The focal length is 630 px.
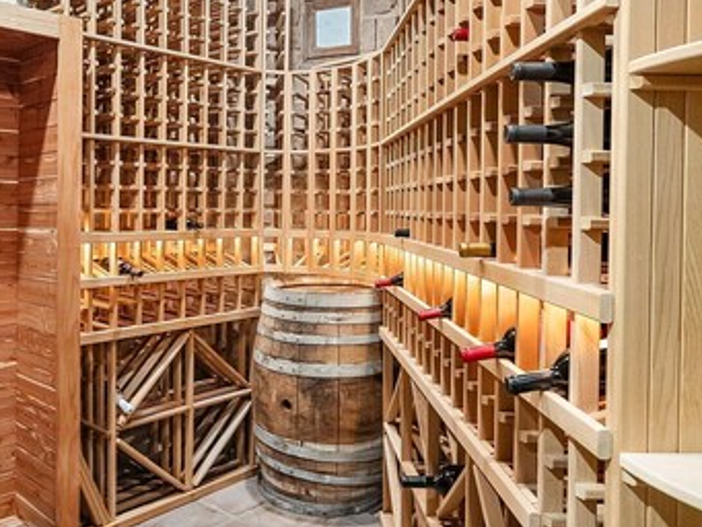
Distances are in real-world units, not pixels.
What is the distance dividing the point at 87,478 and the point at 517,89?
2.55m

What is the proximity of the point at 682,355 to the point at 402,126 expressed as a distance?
184cm

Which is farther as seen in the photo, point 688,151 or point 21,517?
point 21,517

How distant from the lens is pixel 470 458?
5.88ft

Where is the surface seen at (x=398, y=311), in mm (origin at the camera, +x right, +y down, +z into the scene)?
(194, 204, 2804)

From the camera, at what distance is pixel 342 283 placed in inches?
142

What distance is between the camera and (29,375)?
2823 millimetres

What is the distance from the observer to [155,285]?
314 centimetres

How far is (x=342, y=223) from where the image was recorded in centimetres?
372

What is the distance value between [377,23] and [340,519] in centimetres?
288

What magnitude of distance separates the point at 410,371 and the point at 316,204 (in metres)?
1.56

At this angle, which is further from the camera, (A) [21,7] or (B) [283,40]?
(B) [283,40]

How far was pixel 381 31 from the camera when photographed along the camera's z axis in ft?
12.9

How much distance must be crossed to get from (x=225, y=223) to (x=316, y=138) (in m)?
0.75

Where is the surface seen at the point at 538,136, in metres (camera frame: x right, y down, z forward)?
(0.33, -0.23, 1.17)

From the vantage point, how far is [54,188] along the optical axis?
2.62 metres

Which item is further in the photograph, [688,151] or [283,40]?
[283,40]

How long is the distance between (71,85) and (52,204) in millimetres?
528

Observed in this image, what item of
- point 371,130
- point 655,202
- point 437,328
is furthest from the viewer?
point 371,130

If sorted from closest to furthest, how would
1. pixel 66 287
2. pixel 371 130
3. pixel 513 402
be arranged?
1. pixel 513 402
2. pixel 66 287
3. pixel 371 130

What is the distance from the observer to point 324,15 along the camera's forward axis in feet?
13.4

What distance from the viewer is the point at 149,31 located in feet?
10.1

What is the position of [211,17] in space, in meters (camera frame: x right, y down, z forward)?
(-0.79, -1.38, 3.38)
